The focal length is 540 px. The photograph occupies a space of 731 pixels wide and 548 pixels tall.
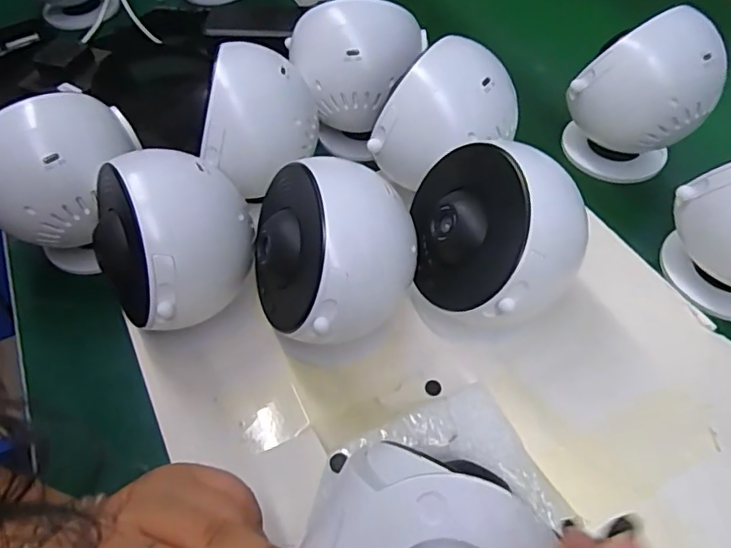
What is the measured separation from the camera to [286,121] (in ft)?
1.22

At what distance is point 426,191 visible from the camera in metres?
0.34

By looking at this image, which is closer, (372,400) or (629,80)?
(372,400)

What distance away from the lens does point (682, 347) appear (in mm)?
352

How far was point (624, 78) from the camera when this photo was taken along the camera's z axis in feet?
1.28

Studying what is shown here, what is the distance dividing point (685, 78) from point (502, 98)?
135 mm

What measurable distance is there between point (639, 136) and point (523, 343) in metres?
0.19

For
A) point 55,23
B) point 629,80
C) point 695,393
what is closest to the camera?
point 695,393

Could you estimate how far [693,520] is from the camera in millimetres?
297

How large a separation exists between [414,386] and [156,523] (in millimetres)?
185

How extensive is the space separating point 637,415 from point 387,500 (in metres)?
0.21

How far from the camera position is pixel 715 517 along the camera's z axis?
11.70 inches

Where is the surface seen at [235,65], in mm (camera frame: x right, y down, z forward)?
(-88, -141, 368)

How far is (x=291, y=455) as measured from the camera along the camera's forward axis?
327 mm

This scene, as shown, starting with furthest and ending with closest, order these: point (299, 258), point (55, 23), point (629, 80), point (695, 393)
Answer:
point (55, 23) → point (629, 80) → point (695, 393) → point (299, 258)

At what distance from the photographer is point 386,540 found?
0.598 feet

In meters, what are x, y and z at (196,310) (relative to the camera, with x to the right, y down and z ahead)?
(-0.105, 0.023, 0.339)

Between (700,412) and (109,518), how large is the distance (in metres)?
0.33

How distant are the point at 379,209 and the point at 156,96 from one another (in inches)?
12.77

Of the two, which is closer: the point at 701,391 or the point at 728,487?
the point at 728,487

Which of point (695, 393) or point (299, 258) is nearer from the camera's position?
point (299, 258)

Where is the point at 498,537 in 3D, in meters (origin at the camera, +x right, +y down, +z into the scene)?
(0.044, 0.086, 0.178)

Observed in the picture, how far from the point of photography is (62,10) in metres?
0.63
